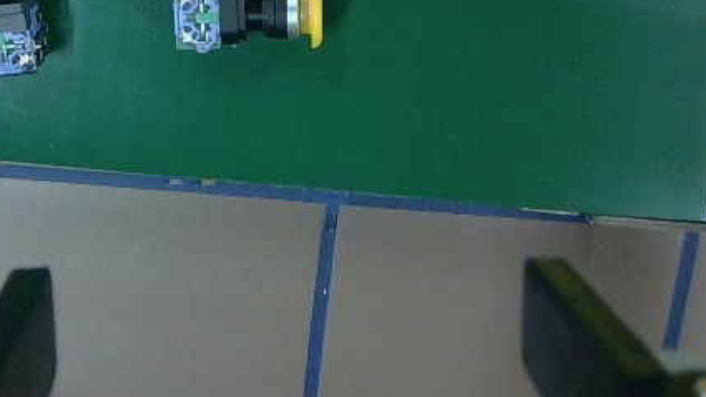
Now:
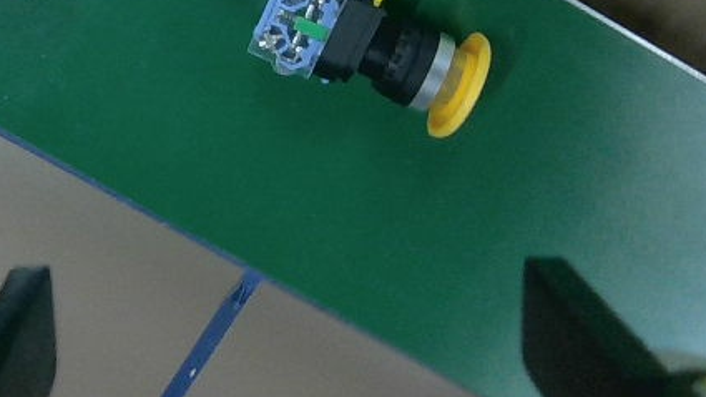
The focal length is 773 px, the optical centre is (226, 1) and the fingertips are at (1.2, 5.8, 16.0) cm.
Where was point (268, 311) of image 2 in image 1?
[353, 226]
